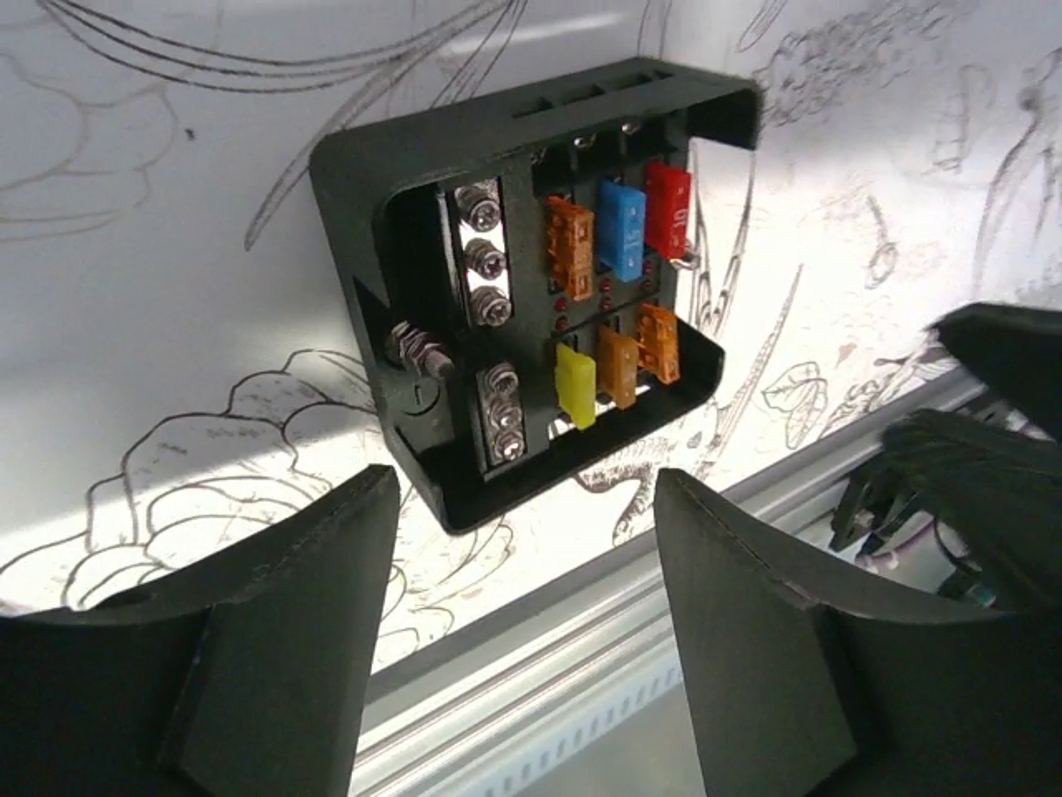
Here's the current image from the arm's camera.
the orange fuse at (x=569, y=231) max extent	19 millimetres.
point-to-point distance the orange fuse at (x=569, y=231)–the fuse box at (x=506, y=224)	13 millimetres.
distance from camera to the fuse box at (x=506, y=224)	123 millimetres.
